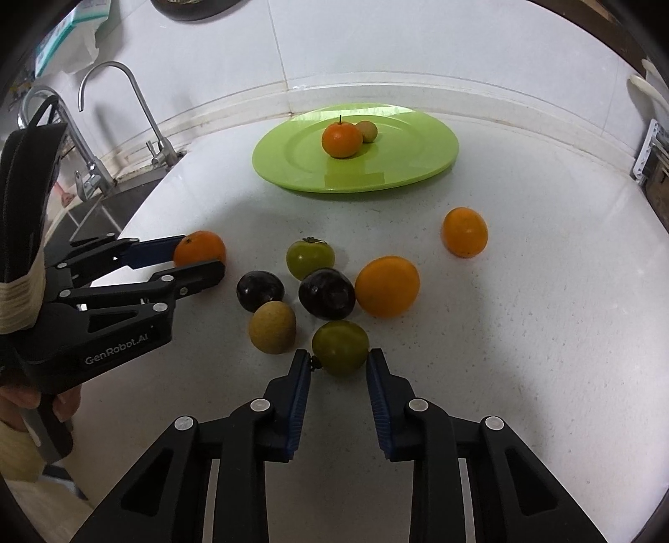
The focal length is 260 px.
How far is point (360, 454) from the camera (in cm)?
10.7
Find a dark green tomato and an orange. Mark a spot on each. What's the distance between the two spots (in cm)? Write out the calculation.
Dark green tomato: at (259, 287), depth ≈ 14.1 cm
Orange: at (389, 283), depth ≈ 12.7 cm
Difference across the image ≈ 7.0 cm
Depth difference = 14.1 - 12.7 = 1.4 cm
Straight-line distance = sqrt(difference across the image^2 + depth difference^2) = sqrt(7.0^2 + 1.4^2) = 7.1 cm
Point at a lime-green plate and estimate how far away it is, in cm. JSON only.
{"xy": [414, 145], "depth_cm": 23.4}
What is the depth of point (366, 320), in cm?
14.6
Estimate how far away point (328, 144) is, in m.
0.223
